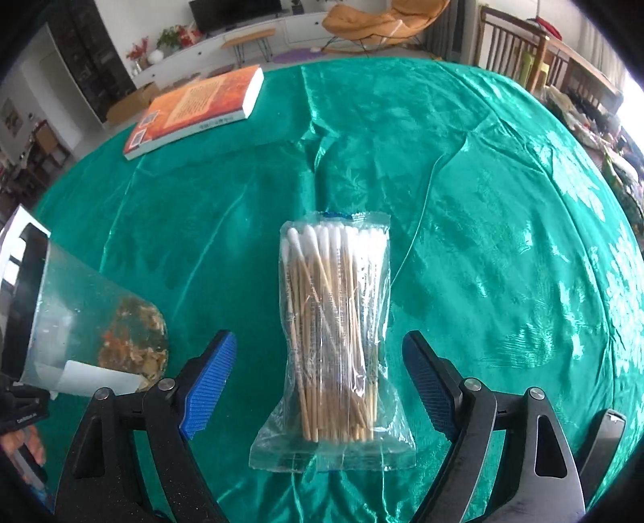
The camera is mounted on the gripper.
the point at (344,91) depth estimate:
26.0 centimeters
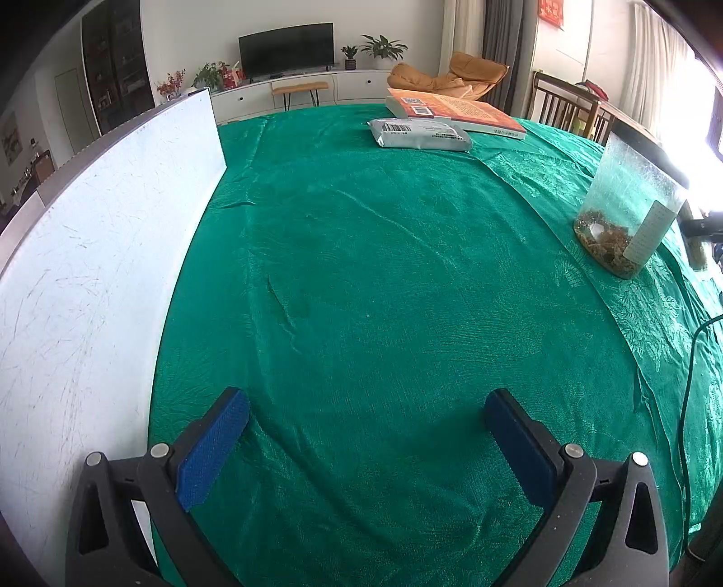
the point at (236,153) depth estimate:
27.7 centimeters
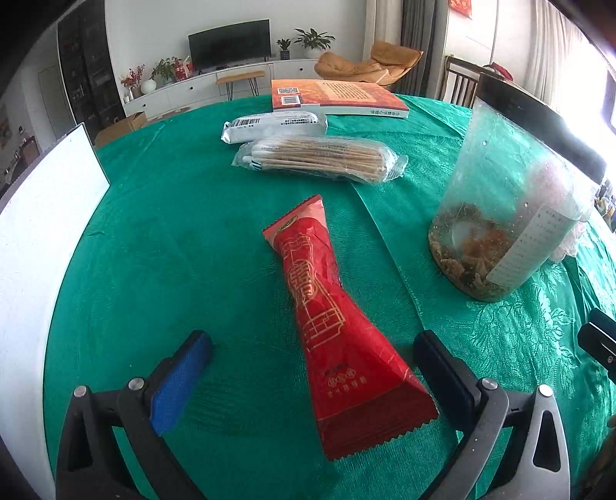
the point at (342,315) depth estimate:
8.5 centimeters
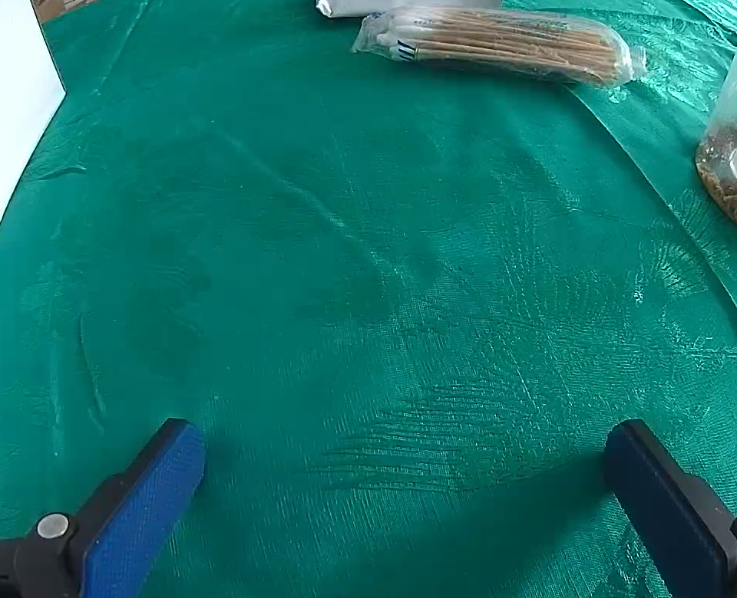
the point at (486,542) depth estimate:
9.8 centimeters
